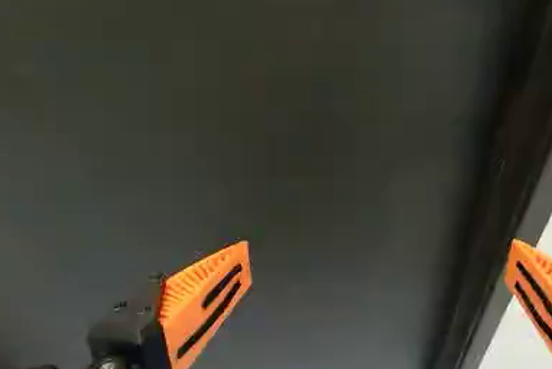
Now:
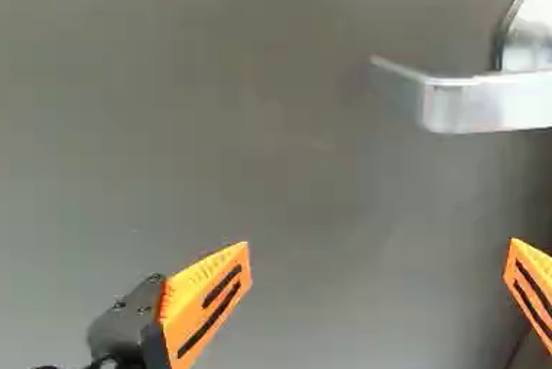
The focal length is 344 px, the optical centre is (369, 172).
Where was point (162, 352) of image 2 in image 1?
on the gripper
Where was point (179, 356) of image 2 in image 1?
on the gripper
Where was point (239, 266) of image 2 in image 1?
on the gripper
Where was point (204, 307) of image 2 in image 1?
on the gripper
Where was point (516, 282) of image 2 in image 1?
on the gripper
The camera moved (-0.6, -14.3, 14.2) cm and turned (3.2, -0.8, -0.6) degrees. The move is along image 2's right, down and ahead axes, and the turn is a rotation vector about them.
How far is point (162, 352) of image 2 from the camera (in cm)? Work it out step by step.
Match in image 1: it moves with the camera, so can't triangulate
Depth ≈ 11.6 cm
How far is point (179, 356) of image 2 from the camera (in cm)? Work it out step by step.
Match in image 1: it moves with the camera, so can't triangulate
Depth ≈ 12.6 cm
